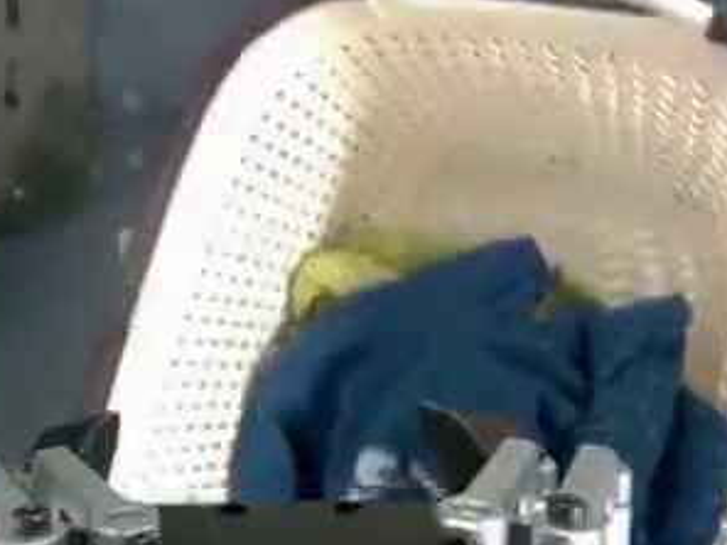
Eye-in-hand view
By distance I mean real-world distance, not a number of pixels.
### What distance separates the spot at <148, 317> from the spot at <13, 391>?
29.0 centimeters

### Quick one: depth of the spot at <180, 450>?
46.8 centimeters

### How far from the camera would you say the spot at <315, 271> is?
52.4 centimeters

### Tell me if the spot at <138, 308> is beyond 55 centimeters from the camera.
No

